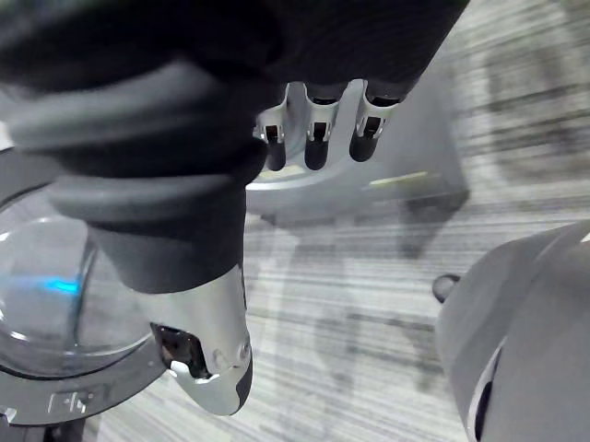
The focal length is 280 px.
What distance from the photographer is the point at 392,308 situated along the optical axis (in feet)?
1.87

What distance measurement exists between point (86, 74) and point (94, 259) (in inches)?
19.08

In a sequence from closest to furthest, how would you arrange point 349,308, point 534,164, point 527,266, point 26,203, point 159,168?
point 159,168 < point 527,266 < point 26,203 < point 534,164 < point 349,308

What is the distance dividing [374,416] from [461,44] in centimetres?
79.2

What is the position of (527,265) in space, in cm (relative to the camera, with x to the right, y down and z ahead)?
(9.2, 1.4, 10.7)

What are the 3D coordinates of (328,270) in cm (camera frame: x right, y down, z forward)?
(9.9, 9.6, 67.2)

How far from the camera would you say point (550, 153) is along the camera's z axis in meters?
0.47

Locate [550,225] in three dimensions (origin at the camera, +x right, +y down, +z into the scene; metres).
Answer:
(0.431, -0.008, 0.454)

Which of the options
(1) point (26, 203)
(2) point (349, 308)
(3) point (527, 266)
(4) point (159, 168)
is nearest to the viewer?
(4) point (159, 168)

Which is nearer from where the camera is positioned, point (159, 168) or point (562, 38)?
point (159, 168)

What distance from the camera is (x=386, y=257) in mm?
597

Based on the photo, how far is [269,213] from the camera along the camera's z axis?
2.719 ft

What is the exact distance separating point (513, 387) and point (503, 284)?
4.8cm

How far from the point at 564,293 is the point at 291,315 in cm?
66.5

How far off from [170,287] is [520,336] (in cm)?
10.5

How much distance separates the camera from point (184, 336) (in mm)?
88

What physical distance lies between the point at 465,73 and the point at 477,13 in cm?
14.4

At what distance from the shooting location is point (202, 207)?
0.05 meters

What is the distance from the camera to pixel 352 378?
1.930 feet

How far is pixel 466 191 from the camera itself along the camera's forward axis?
53.5cm

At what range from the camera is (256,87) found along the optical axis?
48 mm

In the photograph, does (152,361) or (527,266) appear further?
(152,361)

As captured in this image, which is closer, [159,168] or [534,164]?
[159,168]
